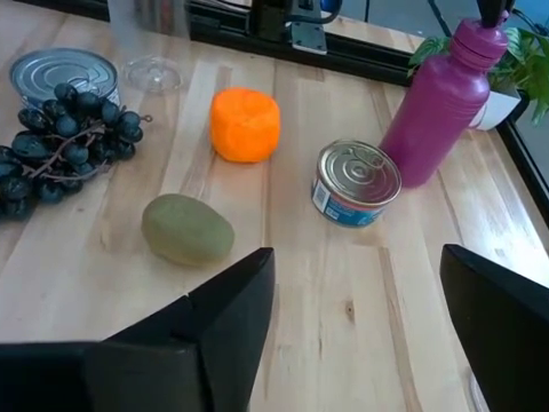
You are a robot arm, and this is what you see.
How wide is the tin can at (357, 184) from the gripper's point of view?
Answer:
About 80 millimetres, judging by the image.
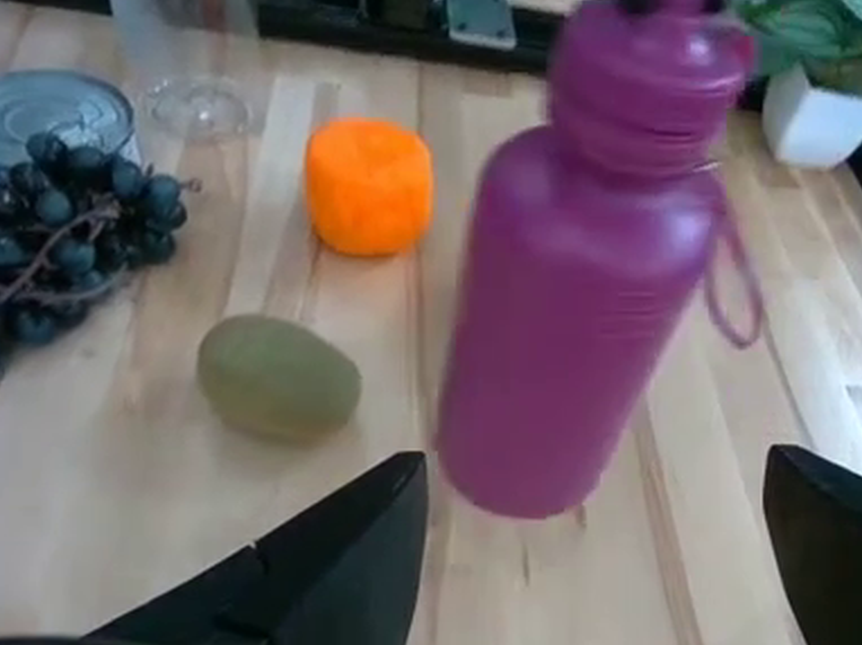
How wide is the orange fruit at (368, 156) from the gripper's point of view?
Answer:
About 66 millimetres, judging by the image.
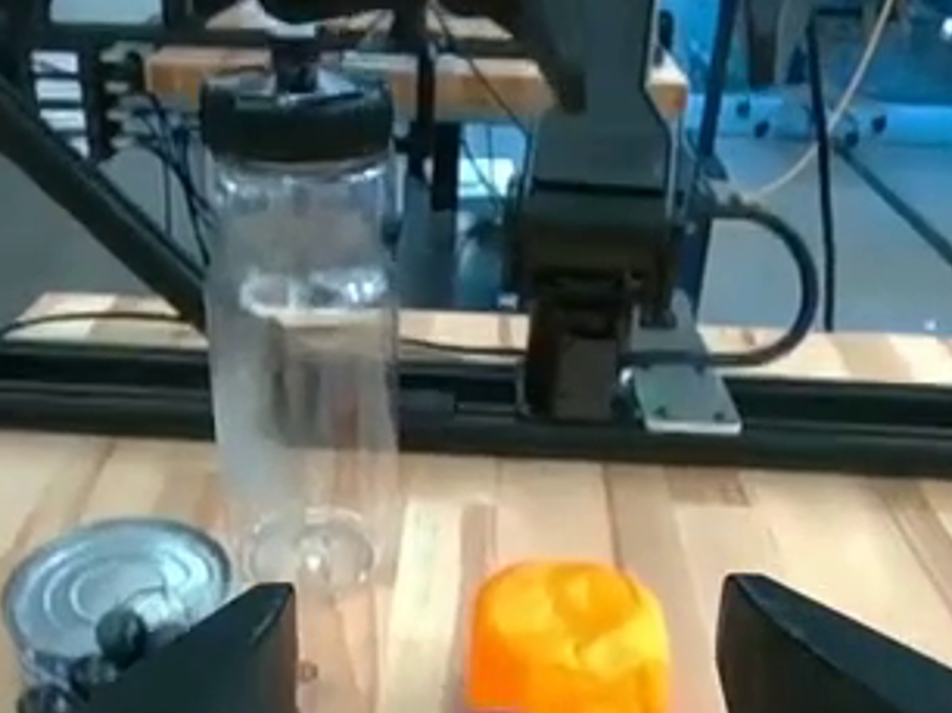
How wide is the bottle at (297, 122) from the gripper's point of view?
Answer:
About 71 millimetres, judging by the image.
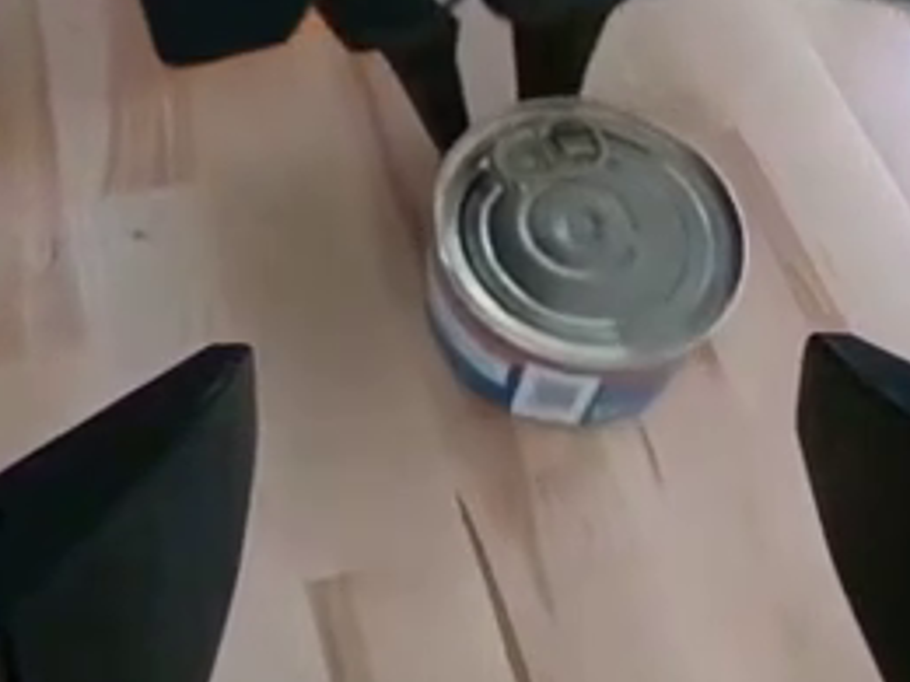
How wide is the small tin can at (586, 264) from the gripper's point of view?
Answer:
About 76 millimetres, judging by the image.
